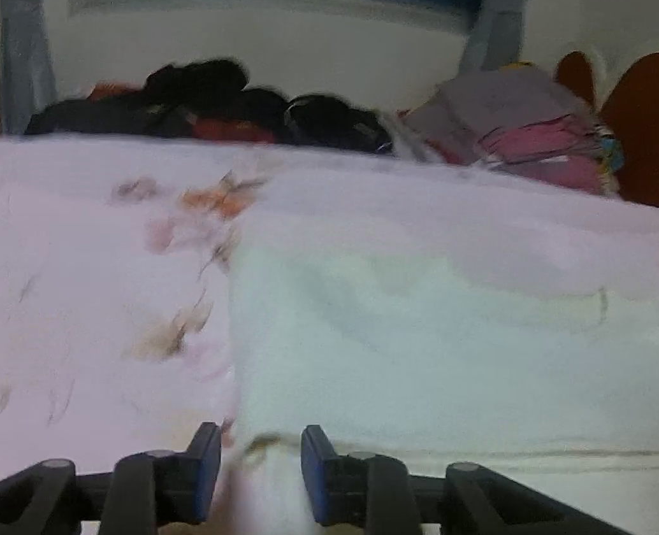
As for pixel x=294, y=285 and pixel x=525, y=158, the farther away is pixel x=525, y=158.
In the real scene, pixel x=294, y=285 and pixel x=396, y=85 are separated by 70.6 inches, point to point.
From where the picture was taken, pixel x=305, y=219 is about 14.4 inches away.
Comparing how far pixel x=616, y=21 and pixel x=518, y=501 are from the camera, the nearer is pixel x=518, y=501.
